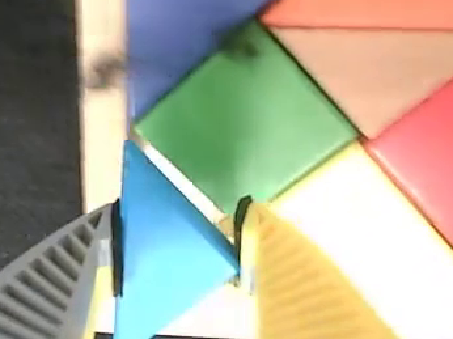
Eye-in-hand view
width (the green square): 3.5 centimetres
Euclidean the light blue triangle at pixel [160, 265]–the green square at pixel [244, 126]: 3.5 centimetres
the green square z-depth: 13.0 centimetres
